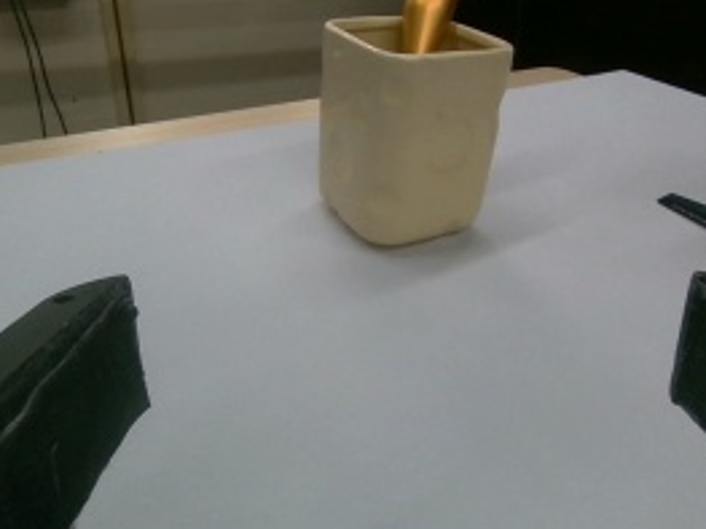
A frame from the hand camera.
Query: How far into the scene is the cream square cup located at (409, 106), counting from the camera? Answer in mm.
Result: Approximately 277 millimeters
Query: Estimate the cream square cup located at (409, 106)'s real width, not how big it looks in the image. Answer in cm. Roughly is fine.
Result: Approximately 10 centimeters
